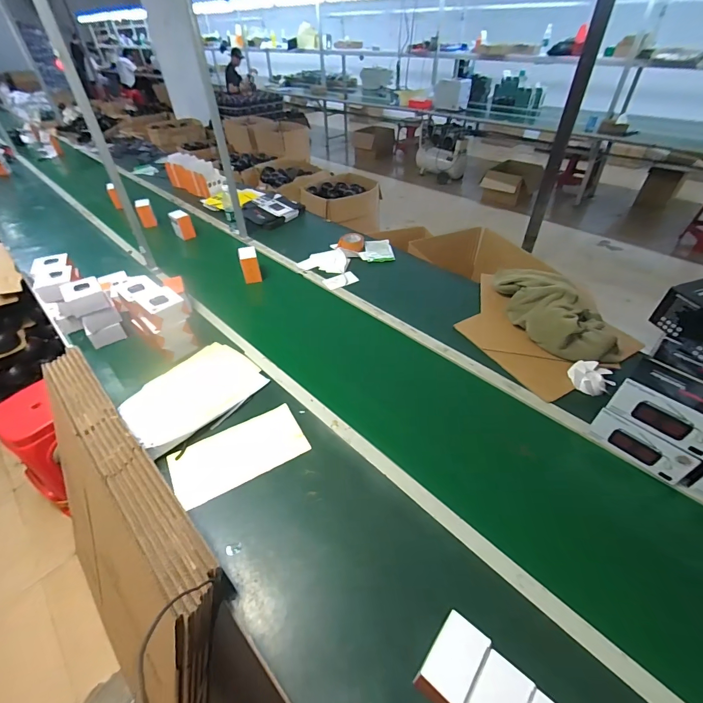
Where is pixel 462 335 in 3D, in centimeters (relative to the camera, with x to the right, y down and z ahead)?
(35.5, -5.1, 116.0)

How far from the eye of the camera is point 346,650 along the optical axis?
0.62m

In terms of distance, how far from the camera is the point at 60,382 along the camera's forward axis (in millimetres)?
953

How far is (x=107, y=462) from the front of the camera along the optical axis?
780mm

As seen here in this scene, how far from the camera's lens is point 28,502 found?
1484mm

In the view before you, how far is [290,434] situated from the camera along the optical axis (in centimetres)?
93.7

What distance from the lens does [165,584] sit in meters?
0.61

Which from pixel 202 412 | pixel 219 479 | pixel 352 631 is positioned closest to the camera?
pixel 352 631

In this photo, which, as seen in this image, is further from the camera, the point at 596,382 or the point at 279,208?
the point at 279,208

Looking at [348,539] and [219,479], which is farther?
[219,479]

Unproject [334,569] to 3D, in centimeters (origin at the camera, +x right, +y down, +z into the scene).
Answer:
(-3.3, 42.7, 70.7)

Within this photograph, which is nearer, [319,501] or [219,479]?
[319,501]

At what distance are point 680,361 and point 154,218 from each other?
2.11 meters

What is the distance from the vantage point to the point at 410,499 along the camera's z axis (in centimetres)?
77.9

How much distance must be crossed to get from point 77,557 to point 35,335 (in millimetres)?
1013

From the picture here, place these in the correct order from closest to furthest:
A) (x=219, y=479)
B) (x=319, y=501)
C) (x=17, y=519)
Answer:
(x=319, y=501) → (x=219, y=479) → (x=17, y=519)

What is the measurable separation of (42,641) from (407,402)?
143.0cm

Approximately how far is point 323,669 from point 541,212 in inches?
108.00

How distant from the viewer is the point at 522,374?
1091 millimetres

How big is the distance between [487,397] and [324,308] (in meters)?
0.67

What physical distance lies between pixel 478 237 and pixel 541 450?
1321mm

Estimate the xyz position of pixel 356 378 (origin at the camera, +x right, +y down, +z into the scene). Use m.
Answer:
(0.018, 0.098, 1.322)

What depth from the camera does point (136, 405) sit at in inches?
37.73
